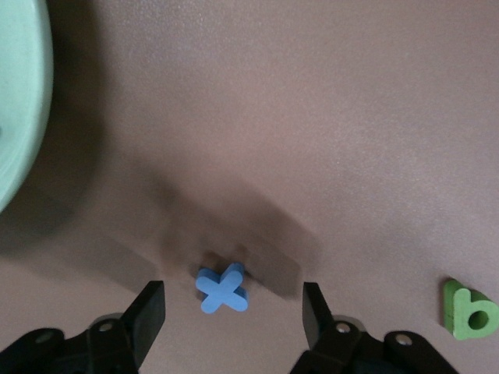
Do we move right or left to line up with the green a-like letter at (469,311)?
right
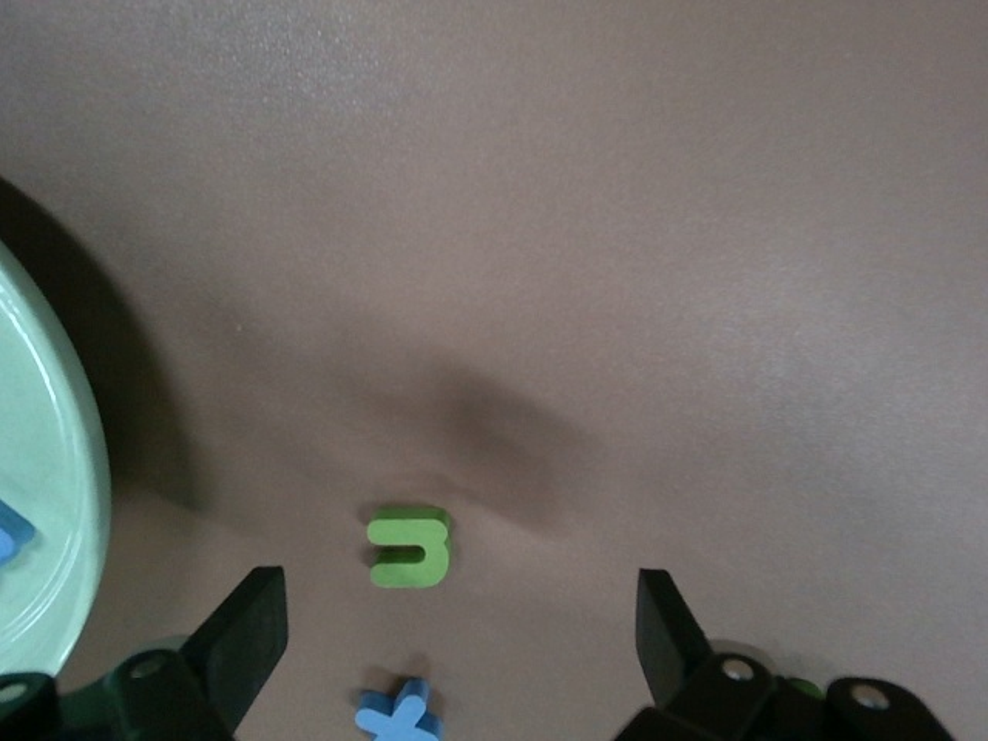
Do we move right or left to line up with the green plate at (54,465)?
left
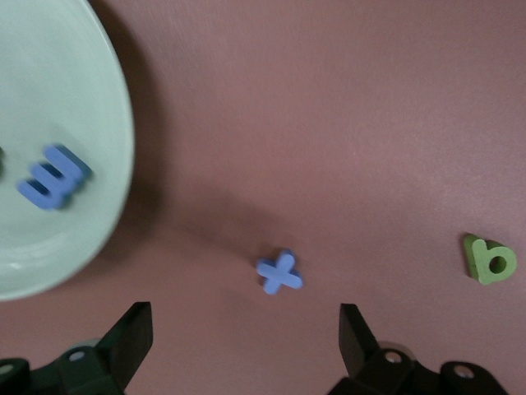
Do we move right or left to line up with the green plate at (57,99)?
left
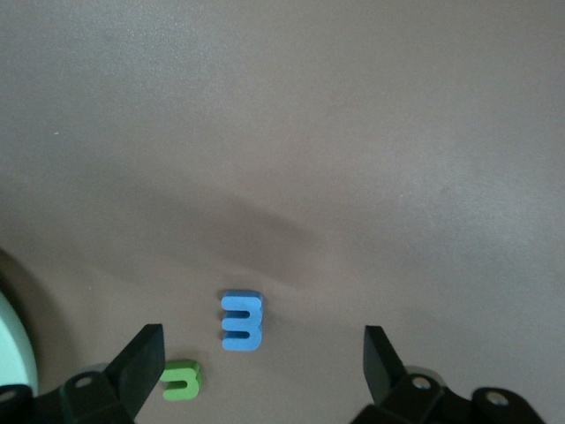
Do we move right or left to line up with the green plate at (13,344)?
left
